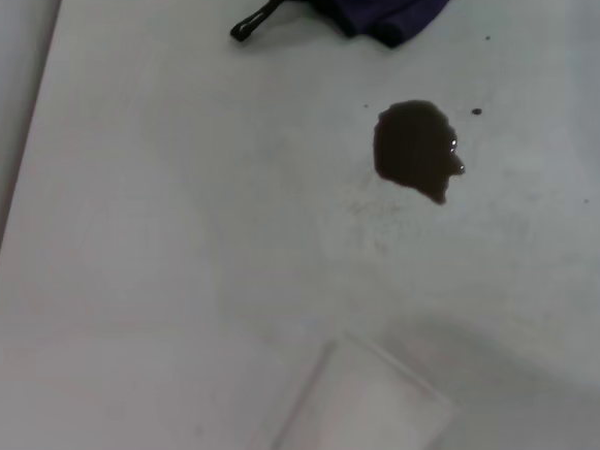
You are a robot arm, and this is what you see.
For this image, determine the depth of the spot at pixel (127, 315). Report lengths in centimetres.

Depth: 44.1 cm.

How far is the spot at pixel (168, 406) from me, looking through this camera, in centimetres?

That's 41.2 cm.

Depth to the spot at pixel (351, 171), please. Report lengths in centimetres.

I'd say 45.5 cm.

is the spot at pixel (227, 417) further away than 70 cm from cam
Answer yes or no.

no

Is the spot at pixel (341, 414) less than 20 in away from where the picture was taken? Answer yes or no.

yes

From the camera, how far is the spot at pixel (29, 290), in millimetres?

463 mm.

